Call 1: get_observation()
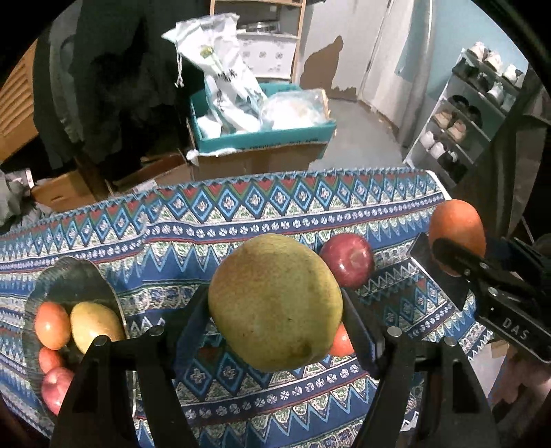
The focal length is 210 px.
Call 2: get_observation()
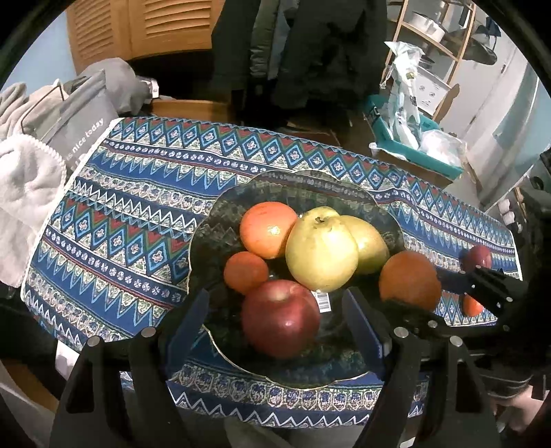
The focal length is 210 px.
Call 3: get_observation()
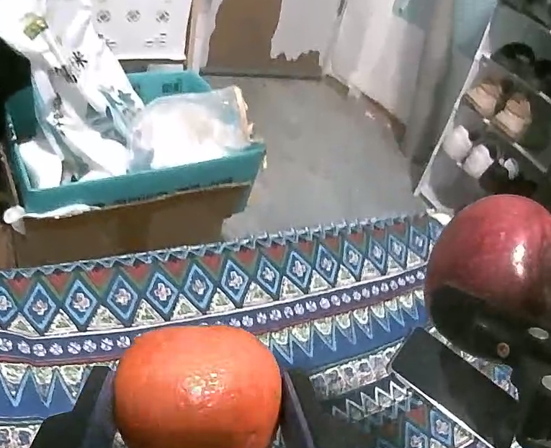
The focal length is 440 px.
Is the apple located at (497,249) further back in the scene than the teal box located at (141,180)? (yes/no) No
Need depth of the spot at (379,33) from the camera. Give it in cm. I'd estimate 175.8 cm.
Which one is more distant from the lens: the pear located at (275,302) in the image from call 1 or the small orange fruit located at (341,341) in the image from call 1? That's the small orange fruit.
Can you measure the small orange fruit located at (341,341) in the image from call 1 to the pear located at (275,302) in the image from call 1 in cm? Straight line: 14.8 cm.
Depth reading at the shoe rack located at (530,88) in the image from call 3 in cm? About 101.6 cm.
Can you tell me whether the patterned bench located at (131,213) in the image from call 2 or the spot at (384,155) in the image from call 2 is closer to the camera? The patterned bench located at (131,213) in the image from call 2 is closer to the camera.
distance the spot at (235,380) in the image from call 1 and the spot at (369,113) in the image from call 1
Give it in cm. Approximately 192.3 cm.
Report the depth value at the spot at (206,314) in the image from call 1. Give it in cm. Around 9.9 cm.
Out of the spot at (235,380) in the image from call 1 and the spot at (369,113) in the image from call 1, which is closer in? The spot at (235,380) in the image from call 1, I think.
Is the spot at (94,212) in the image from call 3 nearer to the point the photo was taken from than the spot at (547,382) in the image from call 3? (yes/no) No
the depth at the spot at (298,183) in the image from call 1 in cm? It's about 31.2 cm away.
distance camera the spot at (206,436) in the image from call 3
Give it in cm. Approximately 9.4 cm.
